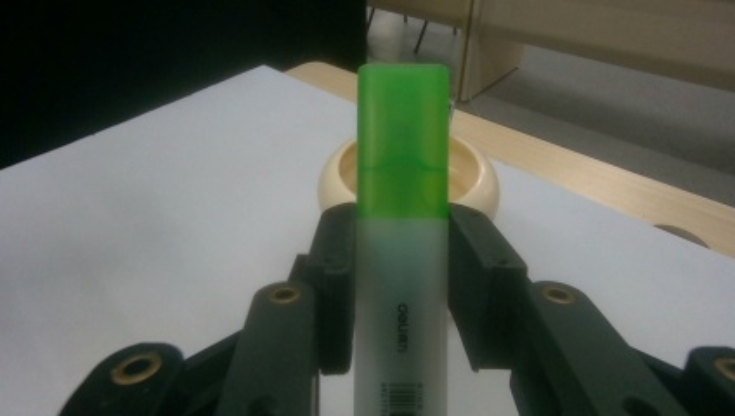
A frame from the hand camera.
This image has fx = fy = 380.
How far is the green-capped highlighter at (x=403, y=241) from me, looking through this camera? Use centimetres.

around 7.9 centimetres

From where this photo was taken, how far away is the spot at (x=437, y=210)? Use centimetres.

around 8.0 centimetres

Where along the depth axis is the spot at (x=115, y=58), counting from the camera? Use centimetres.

around 82.5 centimetres

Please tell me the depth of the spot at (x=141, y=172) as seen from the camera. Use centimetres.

around 37.9 centimetres

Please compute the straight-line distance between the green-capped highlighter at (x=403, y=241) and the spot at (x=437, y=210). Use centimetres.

around 1.0 centimetres

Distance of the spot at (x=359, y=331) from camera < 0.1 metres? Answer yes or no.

yes

